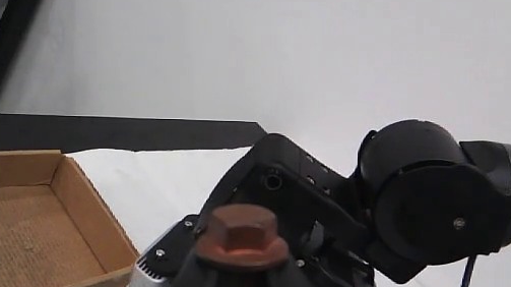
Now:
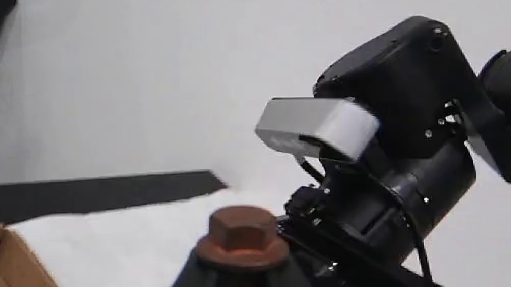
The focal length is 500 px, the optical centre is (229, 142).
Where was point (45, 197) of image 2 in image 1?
[98, 131]
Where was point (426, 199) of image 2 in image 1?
moved
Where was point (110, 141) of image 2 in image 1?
[157, 86]
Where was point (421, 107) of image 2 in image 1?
moved
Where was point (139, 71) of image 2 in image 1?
[191, 16]
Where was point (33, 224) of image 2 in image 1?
[87, 154]
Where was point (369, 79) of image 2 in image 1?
moved
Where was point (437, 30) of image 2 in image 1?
moved
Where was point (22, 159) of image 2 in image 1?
[71, 99]
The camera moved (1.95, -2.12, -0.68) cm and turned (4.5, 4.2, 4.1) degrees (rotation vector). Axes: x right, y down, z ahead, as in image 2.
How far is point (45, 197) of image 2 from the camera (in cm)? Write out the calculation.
Match in image 1: (98, 131)
Lens distortion: small
With the camera's turn undone = (98, 131) rotated by (-4.5, -4.2, -4.1) degrees = (59, 181)
Shift in y = 181 − 197 = -16 px
Pixels from centre = 181 − 142 = 39 px
Depth = (focal length × move down − pixels from centre × move ahead) / shift = (500 × (-2.12) − 39 × (-0.68)) / (-16) = (-1060 − (-26.52)) / (-16) = -1033.48 / (-16) = 64.6 cm
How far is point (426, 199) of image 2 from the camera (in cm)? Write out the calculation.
Match in image 1: it moved, so can't triangulate
Estimated depth ≈ 28.6 cm
